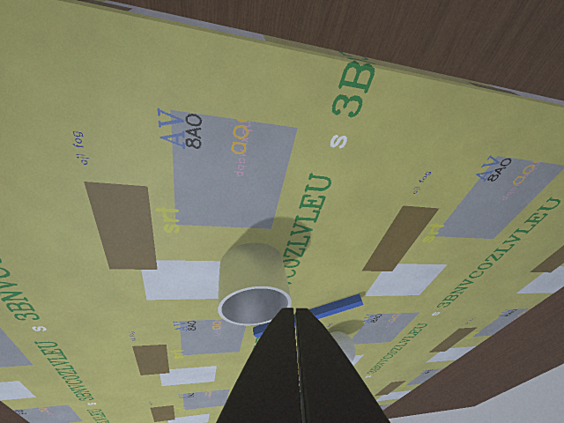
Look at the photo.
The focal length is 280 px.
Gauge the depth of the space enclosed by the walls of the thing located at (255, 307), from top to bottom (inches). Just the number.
2.3
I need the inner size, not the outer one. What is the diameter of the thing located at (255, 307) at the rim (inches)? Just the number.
3.2
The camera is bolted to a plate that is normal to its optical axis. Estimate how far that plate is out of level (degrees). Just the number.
43
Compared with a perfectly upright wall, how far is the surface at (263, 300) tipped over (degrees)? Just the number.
1
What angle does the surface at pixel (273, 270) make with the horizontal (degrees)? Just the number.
89
